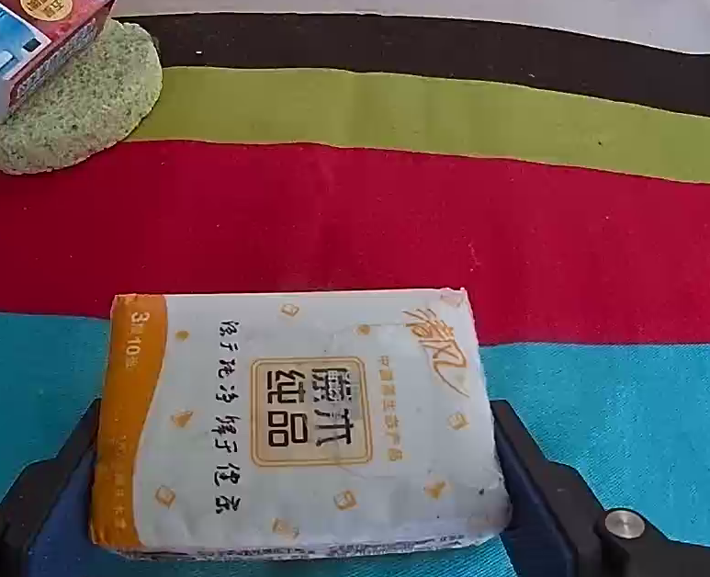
Along the camera's viewing axis, the round green sponge at 70,109 is 16 centimeters out.
Along the camera's viewing axis, point 350,571 is 11 centimeters out.
Along the camera's viewing axis, the red pack at 24,27 is 14 centimeters out.
Along the camera's viewing axis, point 496,564 is 11 centimeters out.
Along the camera's viewing axis, point 276,64 is 20 centimeters out.
Along the camera's viewing axis, point 526,506 is 9 centimeters out.
The actual distance between the red pack at 24,27 and the round green sponge at 70,109 is close to 3 centimeters.
The distance from the camera to point 495,83 is 20 centimeters.
